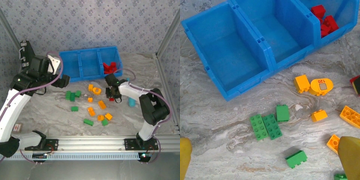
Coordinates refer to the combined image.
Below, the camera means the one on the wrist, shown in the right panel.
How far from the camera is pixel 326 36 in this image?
0.445m

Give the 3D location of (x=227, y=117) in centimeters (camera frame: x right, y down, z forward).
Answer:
(-12.2, 7.7, 41.2)

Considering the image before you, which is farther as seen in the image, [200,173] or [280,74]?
[280,74]

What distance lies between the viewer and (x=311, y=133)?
404mm

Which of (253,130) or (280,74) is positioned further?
(280,74)

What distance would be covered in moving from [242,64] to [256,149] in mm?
256

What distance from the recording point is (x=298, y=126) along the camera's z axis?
1.344ft

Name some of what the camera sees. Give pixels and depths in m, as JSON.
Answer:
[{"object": "blue bin", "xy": [248, 81], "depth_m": 0.391}]

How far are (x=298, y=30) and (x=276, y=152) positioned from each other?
361 millimetres

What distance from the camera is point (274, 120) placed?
0.390 metres

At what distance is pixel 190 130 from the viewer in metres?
0.397

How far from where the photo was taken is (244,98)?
43.3 cm

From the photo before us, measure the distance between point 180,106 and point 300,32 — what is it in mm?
423

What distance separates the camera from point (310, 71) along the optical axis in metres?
0.468

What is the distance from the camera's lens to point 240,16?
39.2cm

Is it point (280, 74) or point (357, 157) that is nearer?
point (357, 157)

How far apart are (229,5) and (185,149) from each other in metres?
0.429

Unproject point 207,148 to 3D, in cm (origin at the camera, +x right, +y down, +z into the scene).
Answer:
(-16.7, 15.7, 38.2)
